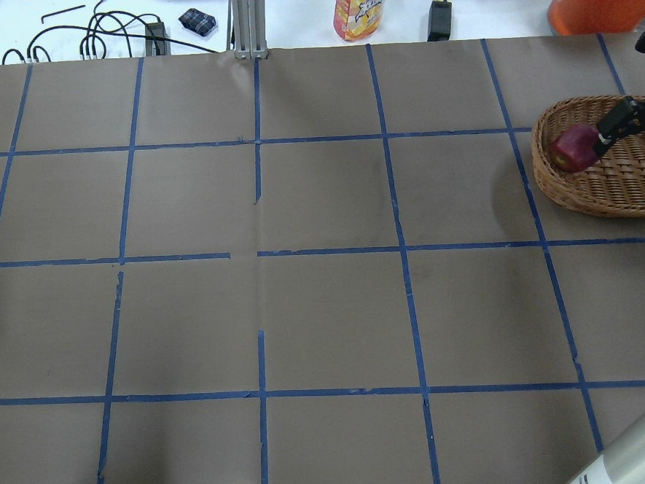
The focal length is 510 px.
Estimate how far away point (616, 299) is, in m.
0.817
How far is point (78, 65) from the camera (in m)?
1.099
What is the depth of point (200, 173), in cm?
95.8
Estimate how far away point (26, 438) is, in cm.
77.6
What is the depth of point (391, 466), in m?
0.736
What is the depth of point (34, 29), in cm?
124.3
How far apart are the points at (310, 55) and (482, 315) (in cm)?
62.4
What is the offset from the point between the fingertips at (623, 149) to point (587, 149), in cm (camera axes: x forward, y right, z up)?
4.3, -2.8, 1.1
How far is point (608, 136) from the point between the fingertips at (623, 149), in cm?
8.7
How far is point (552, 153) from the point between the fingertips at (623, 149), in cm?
10.6
